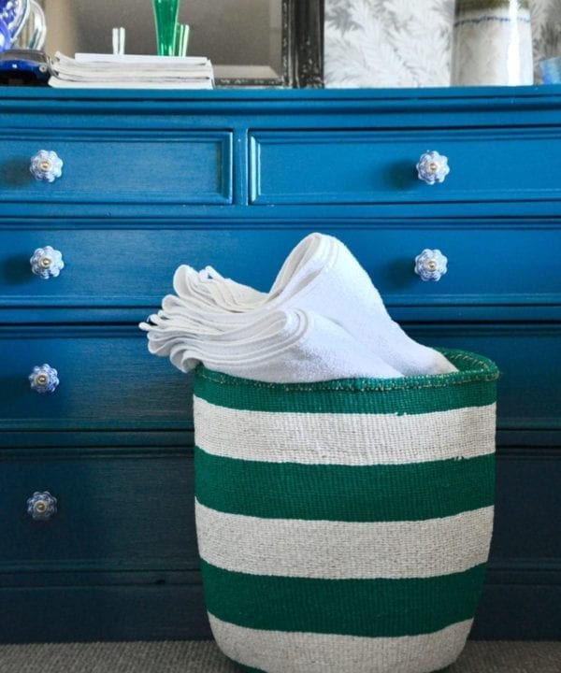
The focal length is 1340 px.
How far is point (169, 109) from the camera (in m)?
2.07
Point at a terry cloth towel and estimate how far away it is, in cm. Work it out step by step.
Position in the image: (292, 290)
Edges: (143, 323), (454, 368)
Apparent size = √((454 − 143)² + (368 − 323)²) = 314 px
True size ≈ 42.7 cm
Distance from the camera = focal length × true size ÷ apparent size = 1340 × 42.7 ÷ 314 = 182.2 cm
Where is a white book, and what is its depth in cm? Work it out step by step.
Position in the image: (137, 59)
Edges: (57, 55), (207, 61)
Apparent size = √((207 − 57)² + (61 − 55)²) = 150 px
True size ≈ 23.4 cm
Distance from the camera = focal length × true size ÷ apparent size = 1340 × 23.4 ÷ 150 = 209.0 cm
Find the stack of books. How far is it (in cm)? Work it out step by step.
Position in the image: (131, 72)
Edges: (52, 70), (213, 74)
Apparent size = √((213 − 52)² + (74 − 70)²) = 161 px
True size ≈ 25.1 cm
Distance from the camera = focal length × true size ÷ apparent size = 1340 × 25.1 ÷ 161 = 208.9 cm
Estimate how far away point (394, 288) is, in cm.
210.5
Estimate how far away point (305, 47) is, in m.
2.54
